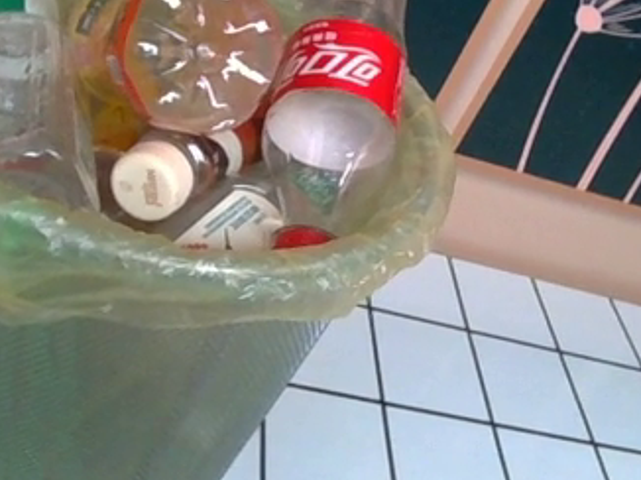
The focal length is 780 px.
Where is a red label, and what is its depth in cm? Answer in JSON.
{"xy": [347, 56], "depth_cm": 35.7}
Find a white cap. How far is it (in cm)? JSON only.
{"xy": [154, 178], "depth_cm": 32.6}
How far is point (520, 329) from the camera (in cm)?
74.7
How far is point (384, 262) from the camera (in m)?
0.31
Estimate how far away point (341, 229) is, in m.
0.36
